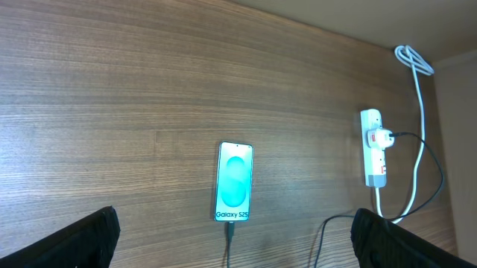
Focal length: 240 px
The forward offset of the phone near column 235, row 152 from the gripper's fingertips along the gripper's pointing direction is 32.9 centimeters.
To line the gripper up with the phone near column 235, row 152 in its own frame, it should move 0.6 centimeters left and 16.3 centimeters down.
